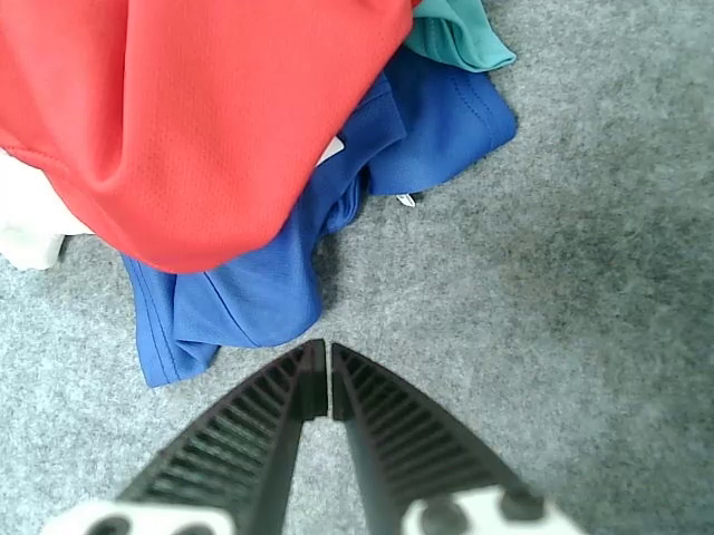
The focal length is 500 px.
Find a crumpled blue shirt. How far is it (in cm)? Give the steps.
Pixel: (258, 290)
Edge pixels: (138, 349), (492, 86)
Apparent size = sqrt((492 - 138)^2 + (349 - 86)^2) = 441 px
Physical size ≈ 21.6 cm
Distance = focal length * physical size / apparent size = 500 * 21.6 / 441 = 24.5 cm
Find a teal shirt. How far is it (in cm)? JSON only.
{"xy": [457, 38], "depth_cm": 21.2}
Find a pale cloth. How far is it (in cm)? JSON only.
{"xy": [28, 234], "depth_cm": 26.4}
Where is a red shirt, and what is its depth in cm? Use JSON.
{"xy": [224, 112], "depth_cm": 13.3}
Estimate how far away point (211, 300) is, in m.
0.23
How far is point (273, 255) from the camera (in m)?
0.22
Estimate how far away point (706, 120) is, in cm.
22.3
